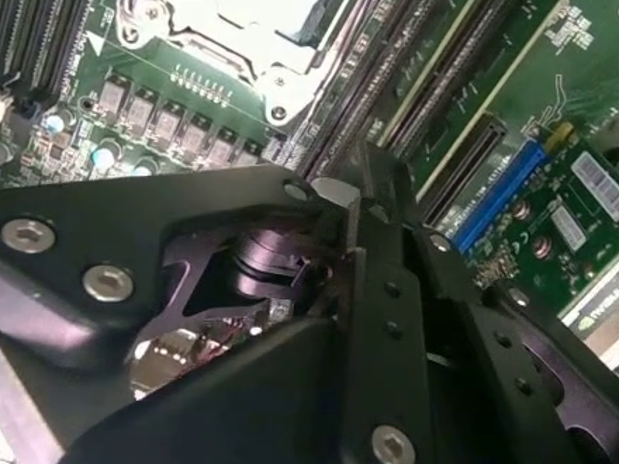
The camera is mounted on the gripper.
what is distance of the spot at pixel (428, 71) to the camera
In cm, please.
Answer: 18.4
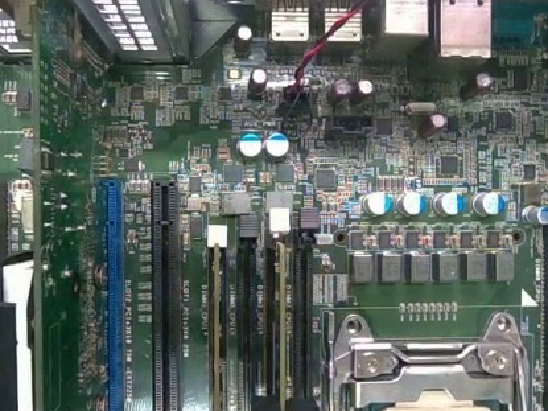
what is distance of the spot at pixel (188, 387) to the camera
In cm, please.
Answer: 18.6
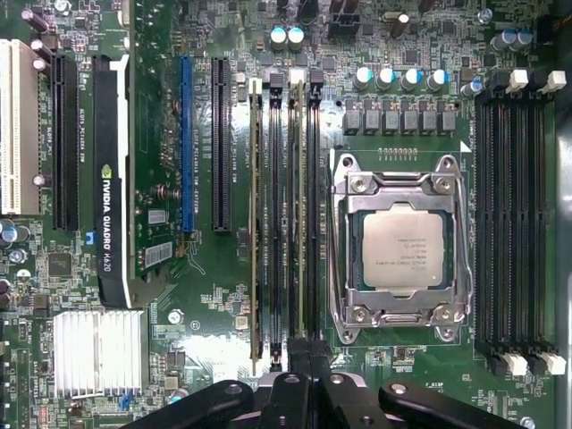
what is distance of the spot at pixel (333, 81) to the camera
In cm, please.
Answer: 19.2
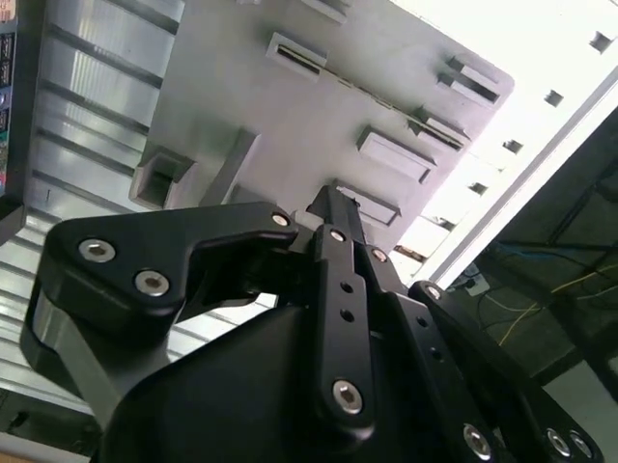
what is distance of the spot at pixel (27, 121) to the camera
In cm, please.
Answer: 27.1
